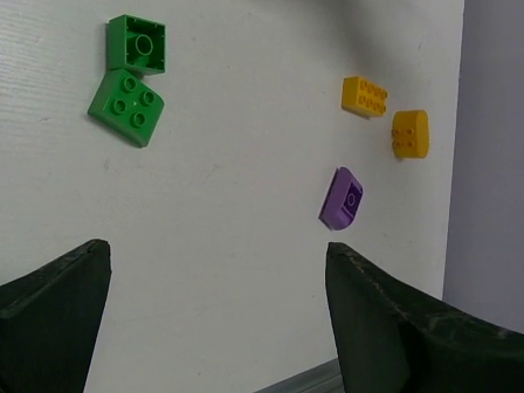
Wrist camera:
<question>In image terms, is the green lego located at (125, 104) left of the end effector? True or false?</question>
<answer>true</answer>
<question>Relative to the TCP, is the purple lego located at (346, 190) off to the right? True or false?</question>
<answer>true</answer>
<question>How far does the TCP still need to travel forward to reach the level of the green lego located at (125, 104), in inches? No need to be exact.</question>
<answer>6 inches from the fingertips.</answer>
